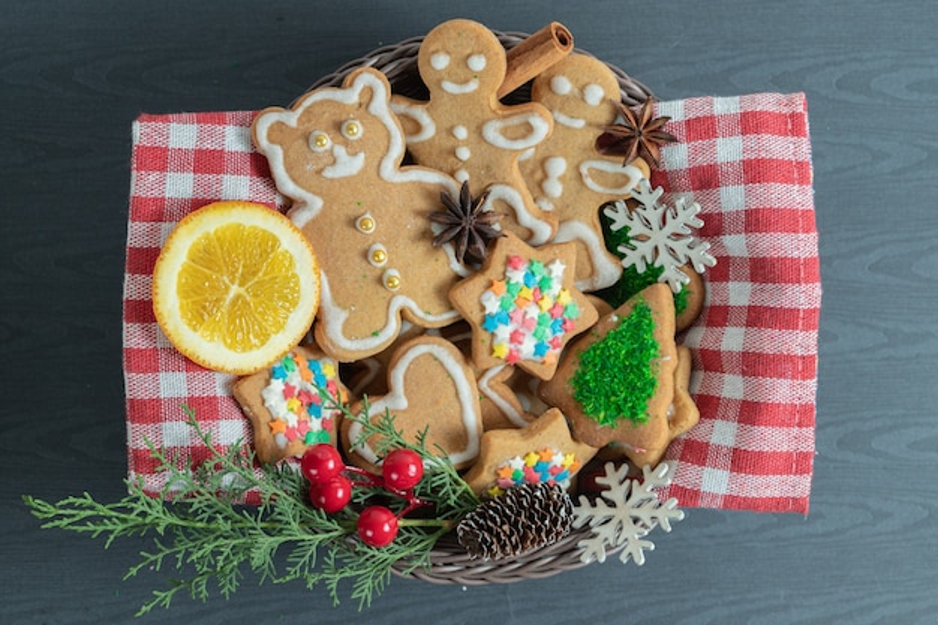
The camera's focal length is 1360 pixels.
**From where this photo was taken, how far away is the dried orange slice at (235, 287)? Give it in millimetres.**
573 mm.

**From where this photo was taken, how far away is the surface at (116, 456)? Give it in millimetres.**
665 mm.

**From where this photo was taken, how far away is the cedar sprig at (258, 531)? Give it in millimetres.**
574 mm.

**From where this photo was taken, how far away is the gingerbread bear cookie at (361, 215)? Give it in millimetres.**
595 mm.

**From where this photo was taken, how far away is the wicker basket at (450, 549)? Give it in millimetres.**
615 mm.

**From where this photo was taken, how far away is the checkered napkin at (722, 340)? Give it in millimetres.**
613 mm.

